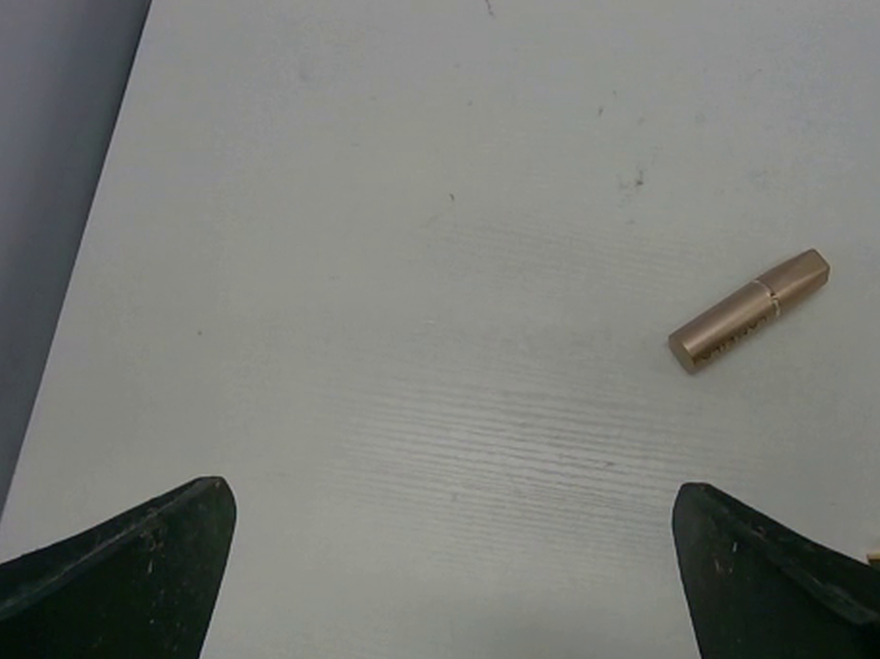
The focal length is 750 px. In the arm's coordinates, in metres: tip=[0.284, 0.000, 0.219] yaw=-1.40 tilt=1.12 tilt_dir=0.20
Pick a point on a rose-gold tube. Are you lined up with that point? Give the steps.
Rose-gold tube: at (752, 312)
Going straight down, the gripper lands at: (497, 549)
Gap right in the picture ≈ 0.119 m
Gap up in the picture ≈ 0.105 m
Picture right, in the arm's axes = (cos(yaw), sin(yaw)) = (cos(-1.40), sin(-1.40)) = (0.170, -0.985)
Picture up, in the arm's axes = (-sin(yaw), cos(yaw)) = (0.985, 0.170)
Move = gap right · picture right + gap up · picture up = 0.119 · (0.170, -0.985) + 0.105 · (0.985, 0.170) = (0.124, -0.099) m
Target = tip + move = (0.284, 0.000) + (0.124, -0.099) = (0.408, -0.099) m
Length of the move = √(0.124² + (-0.099)²) = 0.159 m
Lined up (within 0.02 m)? 0.159 ≥ 0.02, so no
